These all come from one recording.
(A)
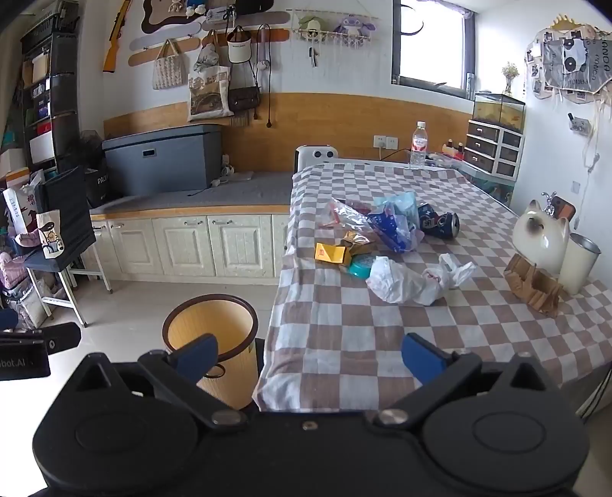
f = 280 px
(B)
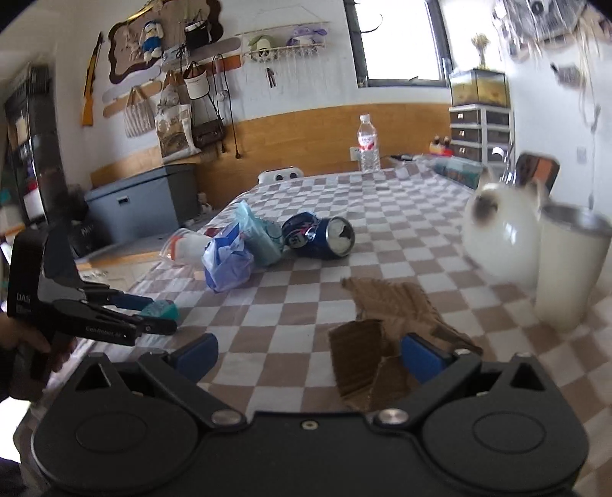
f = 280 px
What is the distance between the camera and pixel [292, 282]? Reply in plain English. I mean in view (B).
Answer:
35.0cm from the camera.
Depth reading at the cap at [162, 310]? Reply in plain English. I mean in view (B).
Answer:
Estimated at 29.0cm.
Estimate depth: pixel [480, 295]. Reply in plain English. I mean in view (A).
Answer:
Depth: 39.0cm.
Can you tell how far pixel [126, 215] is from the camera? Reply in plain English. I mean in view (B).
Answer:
Looks like 147.0cm.
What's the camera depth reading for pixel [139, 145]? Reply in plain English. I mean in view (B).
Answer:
The camera is 163.6cm from pixel [139, 145].
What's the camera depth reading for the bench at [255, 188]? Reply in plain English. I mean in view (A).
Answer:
Its depth is about 152.8cm.
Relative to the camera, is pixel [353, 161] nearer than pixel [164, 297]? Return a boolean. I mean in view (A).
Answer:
True
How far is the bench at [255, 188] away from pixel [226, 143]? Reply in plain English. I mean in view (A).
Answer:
It's about 50.3cm.
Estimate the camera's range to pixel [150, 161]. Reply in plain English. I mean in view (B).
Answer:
The depth is 168.9cm.
